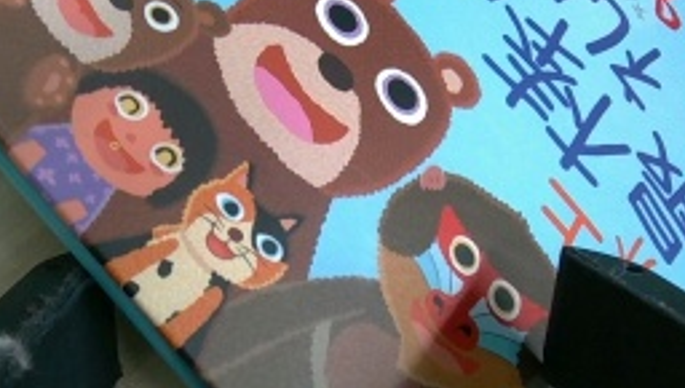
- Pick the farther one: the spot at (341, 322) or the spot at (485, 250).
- The spot at (485, 250).
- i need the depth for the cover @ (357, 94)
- About 4.2 inches.
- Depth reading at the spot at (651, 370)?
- About 3.1 inches.
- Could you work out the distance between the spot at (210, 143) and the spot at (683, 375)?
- About 2.7 inches.
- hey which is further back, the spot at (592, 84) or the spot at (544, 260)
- The spot at (592, 84).
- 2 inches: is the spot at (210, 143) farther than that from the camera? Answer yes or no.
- Yes.
